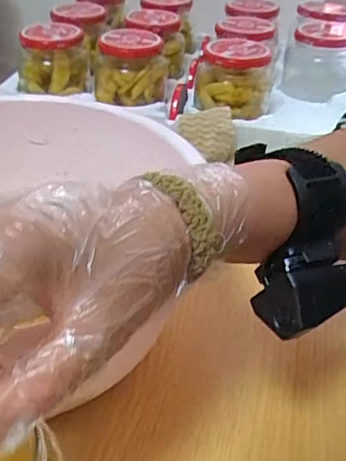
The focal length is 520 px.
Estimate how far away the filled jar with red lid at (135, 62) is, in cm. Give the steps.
Edges: (130, 28), (130, 106)
Actual size ≈ 8.7 cm
Size in the image = 106 − 28 = 78 px
Distance from the camera = focal length × actual size / size in the image = 520 × 8.7 / 78 = 58.0 cm
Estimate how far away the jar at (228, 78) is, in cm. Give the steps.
Edges: (234, 37), (234, 118)
Actual size ≈ 8.8 cm
Size in the image = 118 − 37 = 81 px
Distance from the camera = focal length × actual size / size in the image = 520 × 8.8 / 81 = 56.5 cm
